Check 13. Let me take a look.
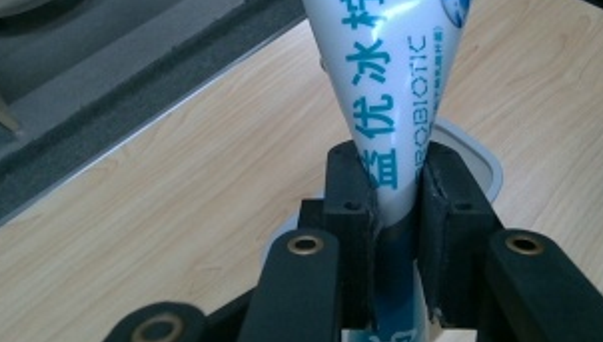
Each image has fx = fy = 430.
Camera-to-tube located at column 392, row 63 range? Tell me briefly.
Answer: Approximately 7.5 centimetres.
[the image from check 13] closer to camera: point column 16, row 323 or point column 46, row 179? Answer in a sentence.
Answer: Point column 16, row 323 sits closer.
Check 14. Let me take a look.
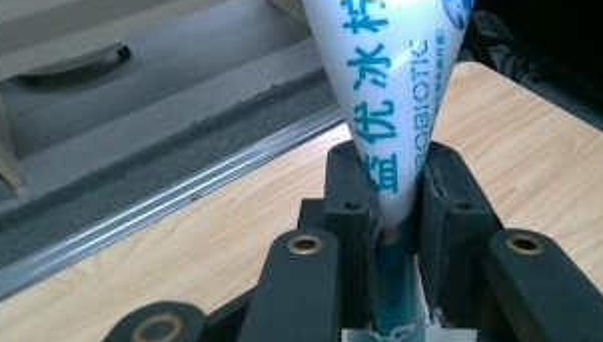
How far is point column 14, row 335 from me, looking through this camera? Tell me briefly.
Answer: Close to 37.0 centimetres.
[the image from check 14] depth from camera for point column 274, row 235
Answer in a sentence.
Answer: It's 40.0 centimetres away.
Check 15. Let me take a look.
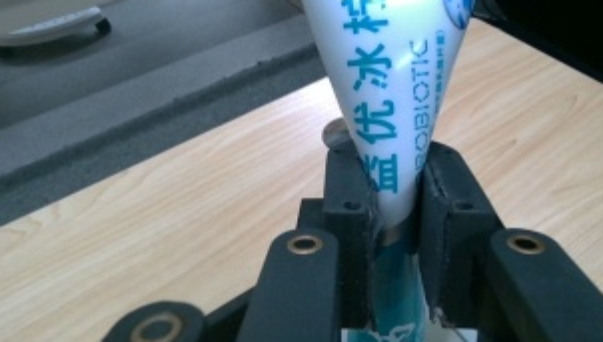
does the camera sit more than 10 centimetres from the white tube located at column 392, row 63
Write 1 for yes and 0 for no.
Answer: 0
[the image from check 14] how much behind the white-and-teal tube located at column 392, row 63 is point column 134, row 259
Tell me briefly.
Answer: Estimated 33.0 centimetres.
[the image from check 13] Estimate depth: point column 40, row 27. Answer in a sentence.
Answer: That's 166.0 centimetres.
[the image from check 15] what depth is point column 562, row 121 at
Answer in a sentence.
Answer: It's about 37.7 centimetres away.
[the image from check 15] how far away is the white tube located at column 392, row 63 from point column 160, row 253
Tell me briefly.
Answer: About 29.2 centimetres, straight-line.
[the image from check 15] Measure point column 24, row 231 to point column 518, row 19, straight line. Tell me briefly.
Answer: Close to 143.6 centimetres.
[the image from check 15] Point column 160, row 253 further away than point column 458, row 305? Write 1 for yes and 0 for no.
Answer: 1
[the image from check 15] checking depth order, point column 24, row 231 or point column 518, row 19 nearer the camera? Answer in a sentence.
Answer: It's point column 24, row 231.
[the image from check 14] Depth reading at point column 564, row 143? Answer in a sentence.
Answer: Point column 564, row 143 sits about 42.8 centimetres away.
